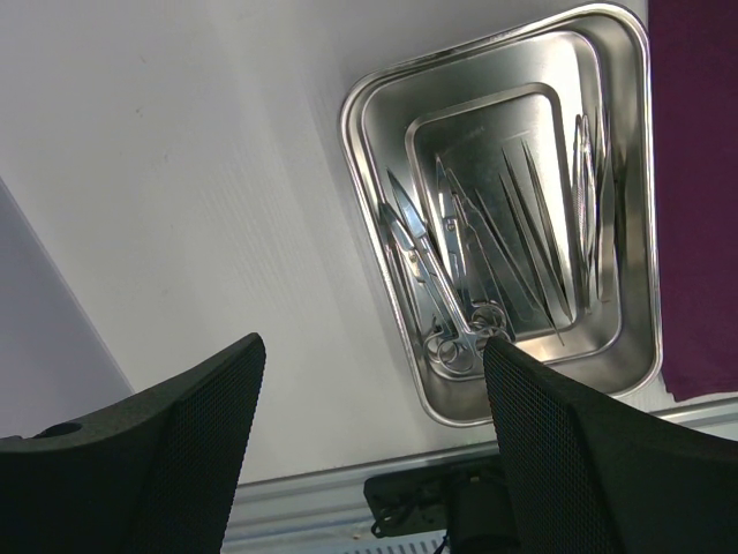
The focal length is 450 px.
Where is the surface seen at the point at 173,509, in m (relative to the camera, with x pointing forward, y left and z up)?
(0.083, 0.038, -0.043)

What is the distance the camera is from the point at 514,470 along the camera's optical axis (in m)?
0.11

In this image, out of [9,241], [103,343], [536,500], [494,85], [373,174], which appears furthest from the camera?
[103,343]

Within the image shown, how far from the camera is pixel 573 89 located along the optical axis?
260 mm

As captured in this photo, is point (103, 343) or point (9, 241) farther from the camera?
point (103, 343)

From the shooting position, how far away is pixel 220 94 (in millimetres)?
274

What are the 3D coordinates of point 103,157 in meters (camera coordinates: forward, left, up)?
(0.294, 0.181, 0.081)

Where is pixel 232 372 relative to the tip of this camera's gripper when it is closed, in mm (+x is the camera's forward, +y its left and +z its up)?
(-34, 36, -3)

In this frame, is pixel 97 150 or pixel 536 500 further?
pixel 97 150

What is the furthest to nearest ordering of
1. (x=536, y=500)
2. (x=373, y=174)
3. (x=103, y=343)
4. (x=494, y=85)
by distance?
1. (x=103, y=343)
2. (x=373, y=174)
3. (x=494, y=85)
4. (x=536, y=500)

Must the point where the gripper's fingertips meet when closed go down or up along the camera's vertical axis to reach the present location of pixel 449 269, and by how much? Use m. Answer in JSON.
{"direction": "up", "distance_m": 0.028}

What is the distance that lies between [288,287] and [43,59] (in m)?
0.21

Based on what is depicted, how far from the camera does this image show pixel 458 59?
0.828 feet

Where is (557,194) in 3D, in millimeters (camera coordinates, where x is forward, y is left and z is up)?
(286, -115, 55)

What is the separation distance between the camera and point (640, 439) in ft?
0.22

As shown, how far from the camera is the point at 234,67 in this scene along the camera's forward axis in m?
0.27

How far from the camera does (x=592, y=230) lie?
292mm

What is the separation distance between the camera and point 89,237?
0.32 m

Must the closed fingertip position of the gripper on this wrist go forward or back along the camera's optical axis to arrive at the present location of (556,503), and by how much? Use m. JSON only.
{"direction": "back", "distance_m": 0.060}

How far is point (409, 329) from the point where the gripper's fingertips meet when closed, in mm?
159

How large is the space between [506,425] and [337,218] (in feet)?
0.68

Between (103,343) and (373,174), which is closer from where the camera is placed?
(373,174)

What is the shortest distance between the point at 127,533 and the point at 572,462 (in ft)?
0.25

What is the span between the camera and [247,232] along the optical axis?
0.31 meters

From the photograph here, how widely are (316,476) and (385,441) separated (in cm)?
7.6

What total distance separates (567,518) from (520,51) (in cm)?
24.8

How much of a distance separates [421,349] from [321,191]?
0.438 feet
